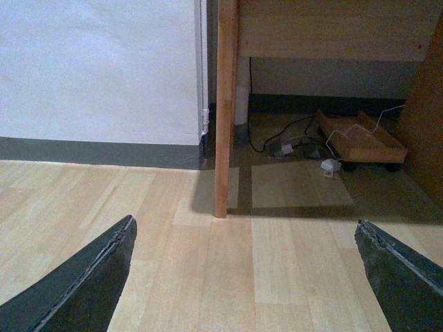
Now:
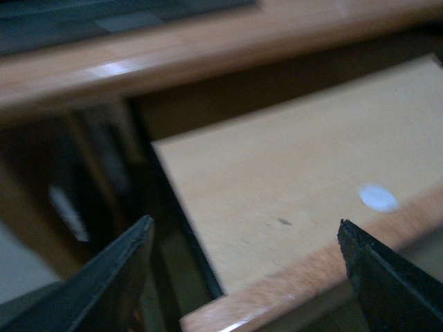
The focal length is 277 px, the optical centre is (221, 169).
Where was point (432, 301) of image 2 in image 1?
on the gripper
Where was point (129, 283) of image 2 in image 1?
on the gripper
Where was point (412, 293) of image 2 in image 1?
on the gripper
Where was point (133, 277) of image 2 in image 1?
on the gripper
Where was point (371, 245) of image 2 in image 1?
on the gripper
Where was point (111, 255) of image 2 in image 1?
on the gripper
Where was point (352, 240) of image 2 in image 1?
on the gripper
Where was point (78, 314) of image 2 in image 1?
on the gripper
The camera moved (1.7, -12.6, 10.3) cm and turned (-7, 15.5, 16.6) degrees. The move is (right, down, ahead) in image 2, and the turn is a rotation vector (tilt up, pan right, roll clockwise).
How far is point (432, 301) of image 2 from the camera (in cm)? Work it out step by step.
In image 1: it moves with the camera, so can't triangulate
Estimated depth ≈ 6.4 cm
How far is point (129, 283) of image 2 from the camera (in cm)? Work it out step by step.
In image 1: it moves with the camera, so can't triangulate
Estimated depth ≈ 8.1 cm
